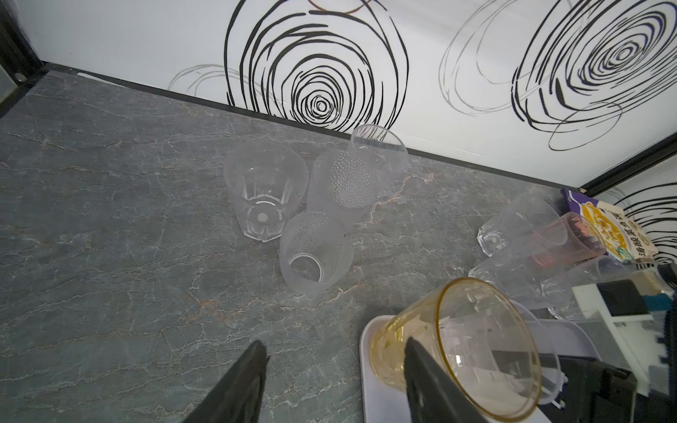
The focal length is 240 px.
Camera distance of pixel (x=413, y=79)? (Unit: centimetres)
41.7 cm

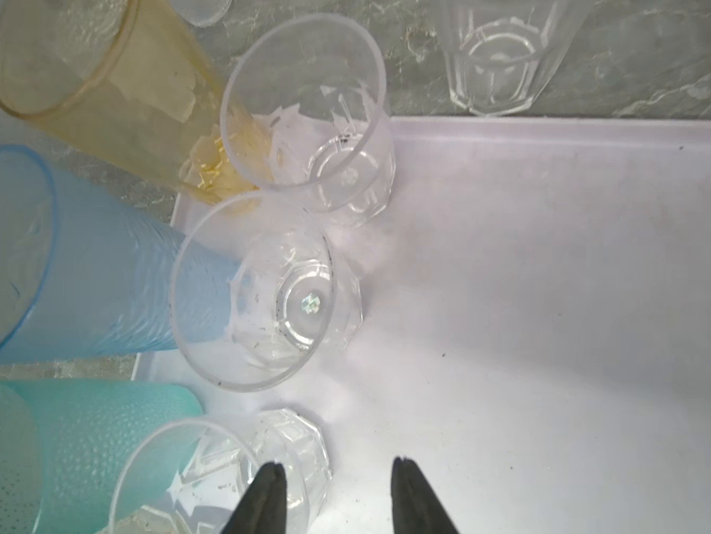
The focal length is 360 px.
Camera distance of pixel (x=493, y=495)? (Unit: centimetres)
19.5 cm

